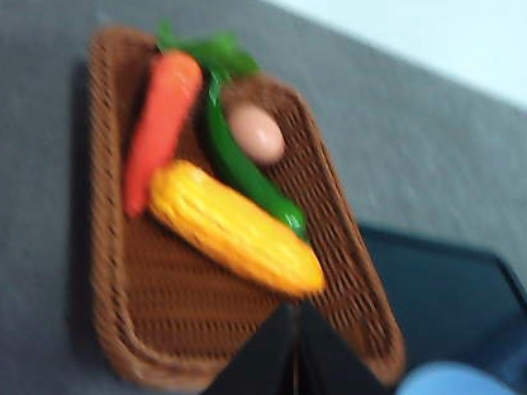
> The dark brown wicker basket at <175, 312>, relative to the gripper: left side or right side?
left
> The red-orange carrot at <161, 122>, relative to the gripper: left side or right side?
left
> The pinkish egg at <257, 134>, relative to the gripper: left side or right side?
left
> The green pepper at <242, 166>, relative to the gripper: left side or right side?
left
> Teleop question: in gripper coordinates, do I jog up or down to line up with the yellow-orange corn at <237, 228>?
down
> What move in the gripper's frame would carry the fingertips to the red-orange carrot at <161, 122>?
left by 9.8 centimetres / down by 3.6 centimetres / forward by 29.8 centimetres
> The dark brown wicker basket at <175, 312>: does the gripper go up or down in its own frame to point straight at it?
down
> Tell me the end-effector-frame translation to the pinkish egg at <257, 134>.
left by 3.3 centimetres / down by 6.3 centimetres / forward by 36.0 centimetres
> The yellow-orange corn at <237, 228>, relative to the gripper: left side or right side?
left
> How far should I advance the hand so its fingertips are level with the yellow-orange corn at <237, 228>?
23.7 centimetres
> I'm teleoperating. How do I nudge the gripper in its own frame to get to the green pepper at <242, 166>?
left by 4.3 centimetres / down by 7.9 centimetres / forward by 32.7 centimetres
